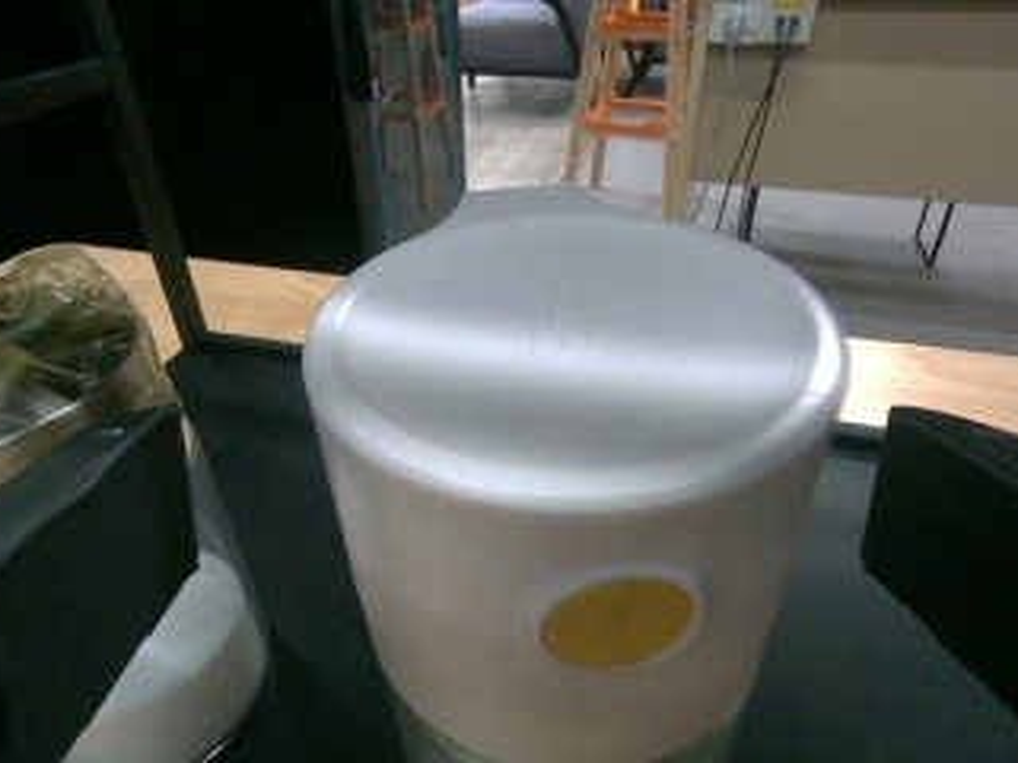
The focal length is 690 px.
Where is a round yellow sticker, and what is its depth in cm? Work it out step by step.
Location: (621, 621)
Endpoints: (545, 624), (688, 624)
Apparent size = 688 - 545 = 143 px
Actual size ≈ 1.4 cm
Depth = focal length * actual size / apparent size = 690 * 1.4 / 143 = 6.8 cm
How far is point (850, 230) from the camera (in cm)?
197.9
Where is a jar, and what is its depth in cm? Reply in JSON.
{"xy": [577, 478], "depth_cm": 5.9}
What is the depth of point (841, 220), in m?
2.03
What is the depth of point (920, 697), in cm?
16.9
